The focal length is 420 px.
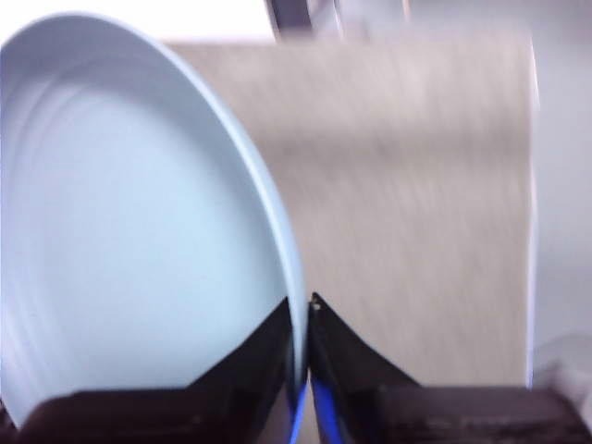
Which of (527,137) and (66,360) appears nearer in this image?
(66,360)

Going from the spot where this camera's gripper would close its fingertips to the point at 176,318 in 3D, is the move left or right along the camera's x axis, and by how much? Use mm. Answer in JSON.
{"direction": "left", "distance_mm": 50}

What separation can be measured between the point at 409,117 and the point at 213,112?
45.3cm

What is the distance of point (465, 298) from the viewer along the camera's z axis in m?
0.359

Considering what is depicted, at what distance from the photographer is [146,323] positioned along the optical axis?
0.174 metres

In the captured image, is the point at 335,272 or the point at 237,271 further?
the point at 335,272

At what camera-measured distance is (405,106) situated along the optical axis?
1.837 feet

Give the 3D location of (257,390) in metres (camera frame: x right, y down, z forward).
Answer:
(-0.008, 0.031, 0.077)

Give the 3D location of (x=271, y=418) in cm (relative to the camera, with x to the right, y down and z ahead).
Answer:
(-0.6, 3.9, 8.5)

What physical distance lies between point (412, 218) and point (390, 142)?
129mm

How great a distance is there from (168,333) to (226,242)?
0.050 metres

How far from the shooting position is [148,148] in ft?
0.522

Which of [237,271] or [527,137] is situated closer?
[237,271]

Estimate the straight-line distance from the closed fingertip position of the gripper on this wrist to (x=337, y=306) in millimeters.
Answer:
252

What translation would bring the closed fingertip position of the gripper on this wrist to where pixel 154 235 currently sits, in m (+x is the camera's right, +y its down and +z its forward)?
(-0.058, -0.022, 0.032)

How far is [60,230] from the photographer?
0.188 metres

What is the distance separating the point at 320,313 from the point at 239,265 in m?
0.046

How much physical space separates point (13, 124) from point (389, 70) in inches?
21.46

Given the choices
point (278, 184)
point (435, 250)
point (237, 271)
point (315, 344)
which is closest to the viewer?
point (315, 344)

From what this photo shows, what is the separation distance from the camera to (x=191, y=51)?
2.656 ft

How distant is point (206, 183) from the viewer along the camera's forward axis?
0.150 metres

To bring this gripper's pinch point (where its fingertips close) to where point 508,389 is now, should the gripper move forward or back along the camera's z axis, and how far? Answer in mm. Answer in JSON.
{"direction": "back", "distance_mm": 75}

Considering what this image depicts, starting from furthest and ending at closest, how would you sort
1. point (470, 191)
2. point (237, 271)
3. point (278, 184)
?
point (278, 184) > point (470, 191) > point (237, 271)

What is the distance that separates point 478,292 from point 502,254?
4.7 centimetres

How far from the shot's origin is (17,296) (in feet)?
0.664

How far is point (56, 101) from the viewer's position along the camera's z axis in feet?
0.561

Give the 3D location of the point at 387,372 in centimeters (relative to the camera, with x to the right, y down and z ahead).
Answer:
(1.7, 3.0, 8.4)
